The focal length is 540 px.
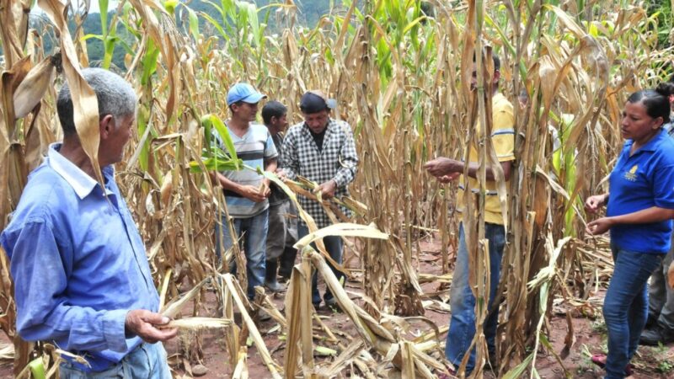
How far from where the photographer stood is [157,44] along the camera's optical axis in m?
1.69

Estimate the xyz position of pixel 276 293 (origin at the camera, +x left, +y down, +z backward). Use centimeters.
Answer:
(47, 81, -424)

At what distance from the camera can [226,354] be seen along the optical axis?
11.0 feet

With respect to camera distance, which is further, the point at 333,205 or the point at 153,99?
the point at 333,205

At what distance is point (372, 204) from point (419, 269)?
1671mm

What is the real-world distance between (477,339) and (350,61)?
1539mm

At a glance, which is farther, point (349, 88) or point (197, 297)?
point (349, 88)

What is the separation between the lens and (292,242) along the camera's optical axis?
4516 millimetres

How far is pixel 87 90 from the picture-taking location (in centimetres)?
122

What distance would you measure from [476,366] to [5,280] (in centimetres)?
172

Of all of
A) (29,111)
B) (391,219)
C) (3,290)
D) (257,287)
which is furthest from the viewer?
(391,219)

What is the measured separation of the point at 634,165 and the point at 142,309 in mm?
2271

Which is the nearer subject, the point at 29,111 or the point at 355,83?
the point at 29,111

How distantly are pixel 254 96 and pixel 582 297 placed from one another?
2.66 m

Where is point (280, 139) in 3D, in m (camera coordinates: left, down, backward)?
(0.46, -0.41, -4.42)

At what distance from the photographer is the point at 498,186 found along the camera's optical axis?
2.02 meters

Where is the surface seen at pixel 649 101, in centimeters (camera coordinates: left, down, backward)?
(-144, -40, -249)

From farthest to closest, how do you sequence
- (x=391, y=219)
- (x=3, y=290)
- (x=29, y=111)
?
(x=391, y=219) > (x=3, y=290) > (x=29, y=111)

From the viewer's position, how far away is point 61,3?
1356mm

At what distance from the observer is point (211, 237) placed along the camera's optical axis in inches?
125

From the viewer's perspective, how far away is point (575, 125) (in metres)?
2.11

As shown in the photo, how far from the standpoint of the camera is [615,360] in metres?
2.67

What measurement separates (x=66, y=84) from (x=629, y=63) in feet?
10.3
